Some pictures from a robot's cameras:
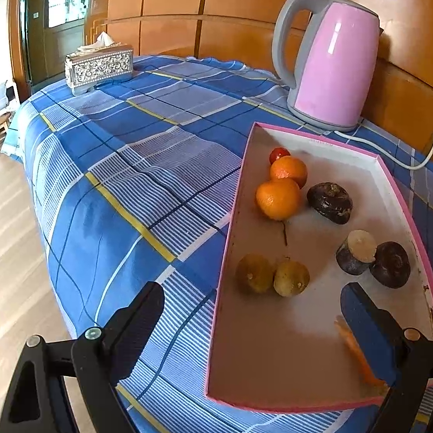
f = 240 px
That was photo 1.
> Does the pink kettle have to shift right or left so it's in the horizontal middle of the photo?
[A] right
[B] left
[B]
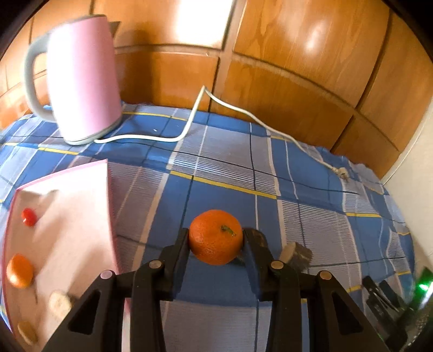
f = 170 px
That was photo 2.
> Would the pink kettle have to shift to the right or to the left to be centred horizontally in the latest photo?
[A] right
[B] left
[A]
